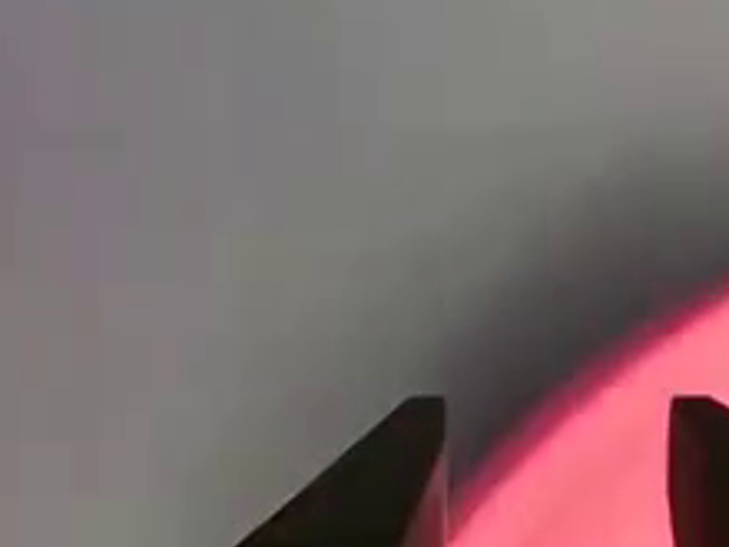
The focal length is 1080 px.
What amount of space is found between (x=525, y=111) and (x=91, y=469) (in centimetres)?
8.3

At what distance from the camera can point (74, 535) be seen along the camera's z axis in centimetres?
16.6

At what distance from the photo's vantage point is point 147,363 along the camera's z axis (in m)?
0.158

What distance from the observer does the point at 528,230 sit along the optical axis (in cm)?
16.8

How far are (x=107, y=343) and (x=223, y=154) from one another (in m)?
0.032

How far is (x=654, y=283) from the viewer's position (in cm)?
17.9

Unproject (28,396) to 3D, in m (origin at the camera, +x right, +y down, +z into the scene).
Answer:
(-0.047, 0.017, 0.154)

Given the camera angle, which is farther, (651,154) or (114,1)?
(651,154)

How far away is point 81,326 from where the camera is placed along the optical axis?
0.153 m

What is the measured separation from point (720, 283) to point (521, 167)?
47 millimetres

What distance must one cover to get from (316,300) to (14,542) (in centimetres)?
5.7

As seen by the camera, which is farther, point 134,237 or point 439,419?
point 134,237

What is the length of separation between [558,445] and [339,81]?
6.8 cm

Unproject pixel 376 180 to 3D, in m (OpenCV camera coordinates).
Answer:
(0.002, -0.014, 0.157)

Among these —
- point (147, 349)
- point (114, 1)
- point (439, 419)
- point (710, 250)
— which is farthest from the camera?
point (710, 250)

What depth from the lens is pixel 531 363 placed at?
17.8 cm

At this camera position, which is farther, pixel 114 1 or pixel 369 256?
pixel 369 256

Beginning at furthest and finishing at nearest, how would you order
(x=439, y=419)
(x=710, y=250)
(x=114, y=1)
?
1. (x=710, y=250)
2. (x=114, y=1)
3. (x=439, y=419)

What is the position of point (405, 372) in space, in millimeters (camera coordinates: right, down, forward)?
(7, 16, 172)

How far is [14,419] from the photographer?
6.10 inches

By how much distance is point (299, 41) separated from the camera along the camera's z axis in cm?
14.4

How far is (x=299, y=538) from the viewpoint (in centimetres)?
7.4

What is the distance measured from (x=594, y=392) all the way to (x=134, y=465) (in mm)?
72
